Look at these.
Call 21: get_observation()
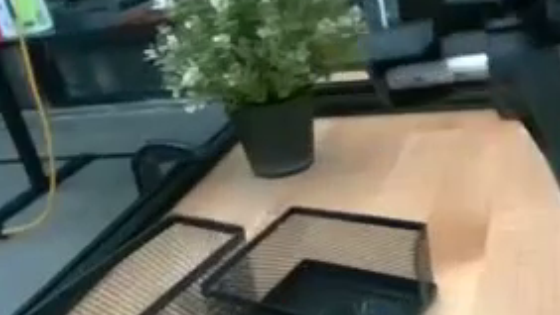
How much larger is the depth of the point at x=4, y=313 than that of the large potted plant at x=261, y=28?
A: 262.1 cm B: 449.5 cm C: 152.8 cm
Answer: C
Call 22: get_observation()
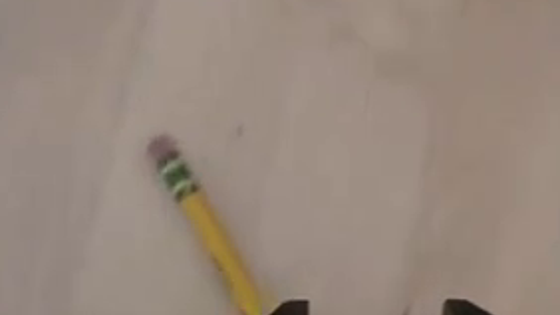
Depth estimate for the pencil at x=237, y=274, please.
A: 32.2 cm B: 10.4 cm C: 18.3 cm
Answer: C
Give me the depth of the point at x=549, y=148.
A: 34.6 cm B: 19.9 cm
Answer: B
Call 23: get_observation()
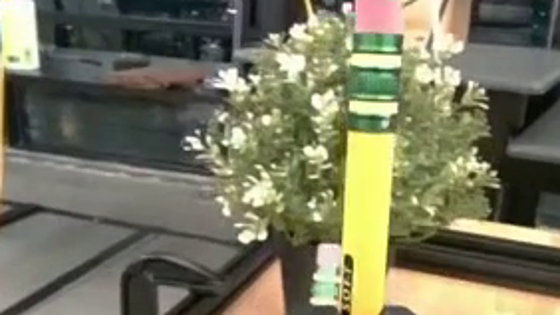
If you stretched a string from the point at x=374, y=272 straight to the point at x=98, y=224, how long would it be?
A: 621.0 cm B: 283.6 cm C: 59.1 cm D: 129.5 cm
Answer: B
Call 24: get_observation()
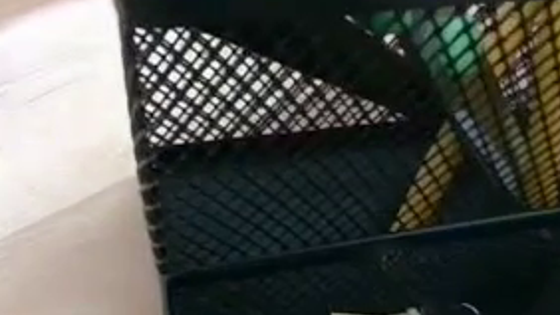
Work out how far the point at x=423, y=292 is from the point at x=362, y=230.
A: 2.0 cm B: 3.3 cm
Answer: A
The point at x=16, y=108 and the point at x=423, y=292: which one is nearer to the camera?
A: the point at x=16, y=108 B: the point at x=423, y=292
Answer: B
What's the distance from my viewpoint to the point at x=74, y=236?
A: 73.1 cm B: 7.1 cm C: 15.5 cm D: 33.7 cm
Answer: C
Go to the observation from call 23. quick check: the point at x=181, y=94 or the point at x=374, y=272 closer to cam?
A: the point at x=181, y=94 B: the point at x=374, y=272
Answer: B
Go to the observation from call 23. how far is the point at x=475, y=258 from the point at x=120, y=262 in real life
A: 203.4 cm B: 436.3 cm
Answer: A
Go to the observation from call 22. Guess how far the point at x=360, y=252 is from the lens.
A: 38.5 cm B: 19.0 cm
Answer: B
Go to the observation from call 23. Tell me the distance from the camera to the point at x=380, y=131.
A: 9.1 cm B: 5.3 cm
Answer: A
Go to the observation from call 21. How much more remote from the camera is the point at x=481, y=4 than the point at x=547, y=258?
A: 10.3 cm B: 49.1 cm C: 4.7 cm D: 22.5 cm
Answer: B
